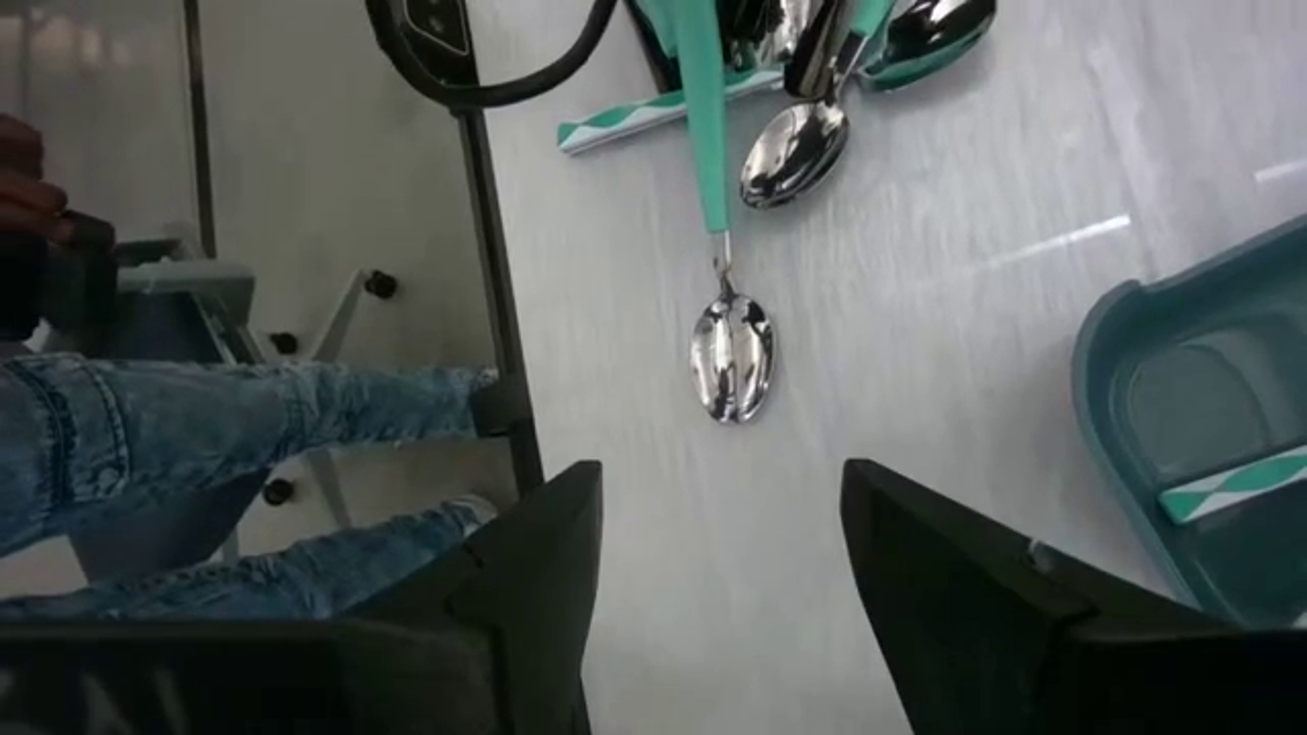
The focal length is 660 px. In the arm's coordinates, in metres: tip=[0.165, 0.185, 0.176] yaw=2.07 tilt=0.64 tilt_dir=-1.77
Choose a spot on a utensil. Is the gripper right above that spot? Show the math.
Utensil: pixel (797, 152)
Spot straight below the gripper: (903, 432)
Error right in the picture: about -0.039 m
Error up in the picture: about 0.117 m
Picture right, in the arm's axes = (cos(yaw), sin(yaw)) = (cos(2.07), sin(2.07)) = (-0.479, 0.878)
Picture up, in the arm's axes = (-sin(yaw), cos(yaw)) = (-0.878, -0.479)
Move = error right * picture right + error up * picture up = -0.039 * (-0.479, 0.878) + 0.117 * (-0.878, -0.479) = (-0.084, -0.090) m
Target = tip + move = (0.165, 0.185) + (-0.084, -0.090) = (0.081, 0.095) m
Distance to move = sqrt((-0.084)^2 + (-0.090)^2) = 0.123 m
Lined up (within 0.02 m)? 0.123 >= 0.02, so no
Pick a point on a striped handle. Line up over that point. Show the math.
Striped handle: pixel (1205, 497)
Spot straight below the gripper: (903, 432)
Error right in the picture: about 0.095 m
Error up in the picture: about -0.018 m
Picture right, in the arm's axes = (cos(yaw), sin(yaw)) = (cos(2.07), sin(2.07)) = (-0.479, 0.878)
Picture up, in the arm's axes = (-sin(yaw), cos(yaw)) = (-0.878, -0.479)
Move = error right * picture right + error up * picture up = 0.095 * (-0.479, 0.878) + (-0.018) * (-0.878, -0.479) = (-0.030, 0.092) m
Target = tip + move = (0.165, 0.185) + (-0.030, 0.092) = (0.135, 0.277) m
Distance to move = sqrt((-0.030)^2 + 0.092^2) = 0.097 m
Lined up before moving (within 0.02 m)? 0.097 >= 0.02, so no
